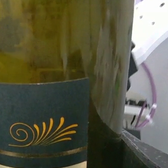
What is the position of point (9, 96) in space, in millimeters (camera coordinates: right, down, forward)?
(-22, 4, 65)

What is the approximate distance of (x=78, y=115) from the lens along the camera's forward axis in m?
0.071

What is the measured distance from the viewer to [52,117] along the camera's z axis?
6.8cm

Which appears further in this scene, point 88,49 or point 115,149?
point 115,149

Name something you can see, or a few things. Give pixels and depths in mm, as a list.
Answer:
- wine bottle (32,52): 61 mm

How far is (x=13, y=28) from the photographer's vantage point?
5.9cm

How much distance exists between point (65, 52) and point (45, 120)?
22 millimetres

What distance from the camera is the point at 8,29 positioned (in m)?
0.060

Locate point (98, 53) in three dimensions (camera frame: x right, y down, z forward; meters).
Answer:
(0.004, -0.009, 0.069)

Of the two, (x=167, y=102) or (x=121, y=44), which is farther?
(x=167, y=102)

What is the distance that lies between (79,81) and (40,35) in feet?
0.059

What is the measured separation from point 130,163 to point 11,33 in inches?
2.69

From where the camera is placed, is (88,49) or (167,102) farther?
(167,102)

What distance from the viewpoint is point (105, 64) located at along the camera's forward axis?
72 millimetres

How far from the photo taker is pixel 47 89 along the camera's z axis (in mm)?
65

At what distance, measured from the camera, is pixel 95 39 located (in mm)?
67

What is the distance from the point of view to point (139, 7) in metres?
0.319
